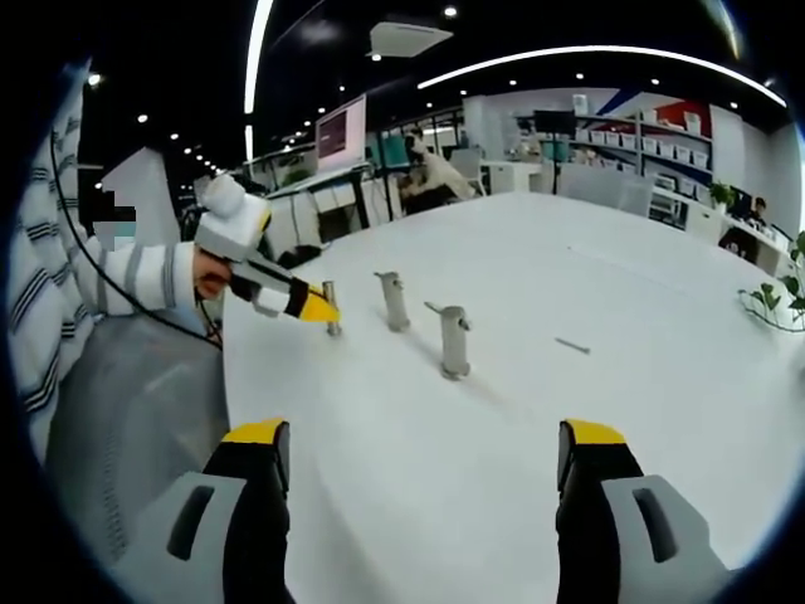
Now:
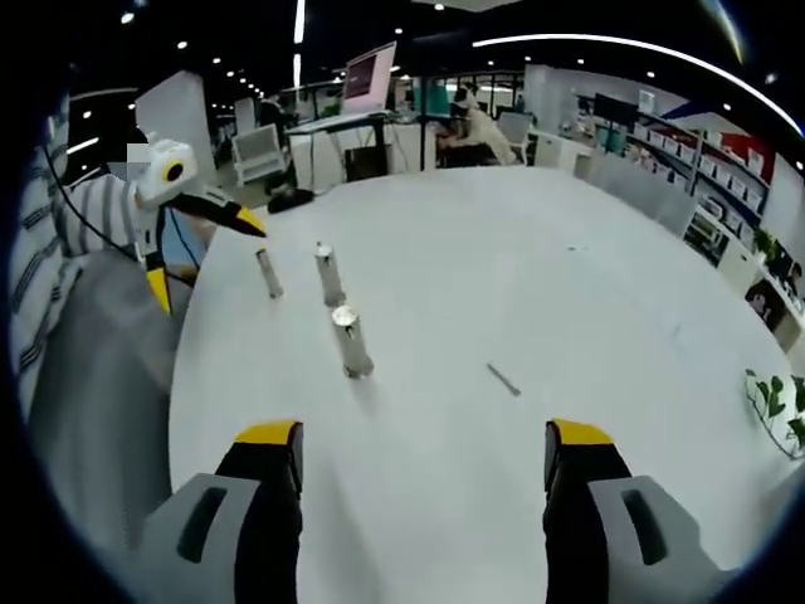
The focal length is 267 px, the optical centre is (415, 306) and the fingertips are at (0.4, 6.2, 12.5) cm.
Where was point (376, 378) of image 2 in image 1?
[479, 375]
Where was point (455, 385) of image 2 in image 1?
[541, 359]
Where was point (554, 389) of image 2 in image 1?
[610, 343]
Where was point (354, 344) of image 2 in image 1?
[460, 339]
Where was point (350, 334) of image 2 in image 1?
[463, 326]
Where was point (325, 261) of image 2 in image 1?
[393, 283]
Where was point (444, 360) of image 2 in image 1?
[522, 345]
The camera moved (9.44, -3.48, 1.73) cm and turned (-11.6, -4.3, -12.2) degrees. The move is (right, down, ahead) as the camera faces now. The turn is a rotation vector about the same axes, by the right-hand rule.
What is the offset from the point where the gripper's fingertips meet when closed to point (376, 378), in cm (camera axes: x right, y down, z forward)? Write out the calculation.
Match in image 1: (479, 375)
Lens distortion: small
Corrected for the turn = (479, 375) rotated by (11.6, 4.3, 12.2) degrees = (488, 334)
Disparity in x = 488 - 376 = 112 px
Pixels from centre = 488 - 415 = 73 px
Depth = (focal length * move right - pixels from centre * move ahead) / disparity = (267 * 9.44 - 73 * 1.73) / 112 = (2520.48 - 126.29) / 112 = 2394.19 / 112 = 21.4 cm
Right of the camera: about -3.2 cm
Down from the camera: about 5.9 cm
From the fingertips = (right, down, depth) - fingertips = (-3.2, 5.9, 21.4) - (0.4, 6.2, 12.5) = (-3.6, -0.3, 8.9) cm
Would the fingertips close on that exact spot? no
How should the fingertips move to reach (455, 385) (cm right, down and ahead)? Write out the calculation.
Match in image 1: (541, 359)
Lens distortion: too large to triangulate
Depth by eye: about 21.0 cm
Right of the camera: about 3.3 cm
Down from the camera: about 6.5 cm
From the fingertips = (right, down, depth) - fingertips = (3.3, 6.5, 21.0) - (0.4, 6.2, 12.5) = (2.9, 0.3, 8.5) cm
Would the fingertips close on that exact spot? no
